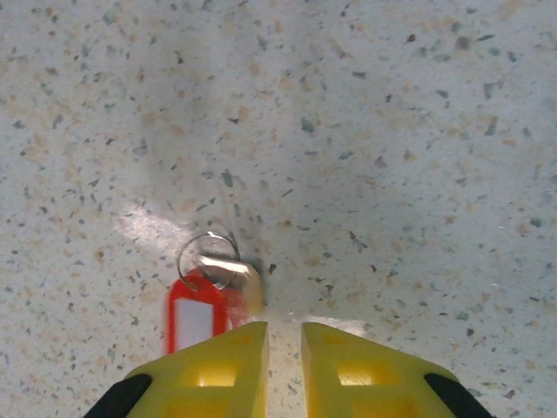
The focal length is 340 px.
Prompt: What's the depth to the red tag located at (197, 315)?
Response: 110 mm

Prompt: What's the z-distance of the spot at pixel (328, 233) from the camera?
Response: 96 mm

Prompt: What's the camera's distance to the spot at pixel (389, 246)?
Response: 94 mm

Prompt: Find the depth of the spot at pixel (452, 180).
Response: 87 mm

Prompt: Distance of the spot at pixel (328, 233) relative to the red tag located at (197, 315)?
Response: 51 mm

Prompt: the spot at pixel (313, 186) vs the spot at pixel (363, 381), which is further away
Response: The spot at pixel (313, 186)

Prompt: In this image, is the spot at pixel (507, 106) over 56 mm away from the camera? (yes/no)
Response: Yes

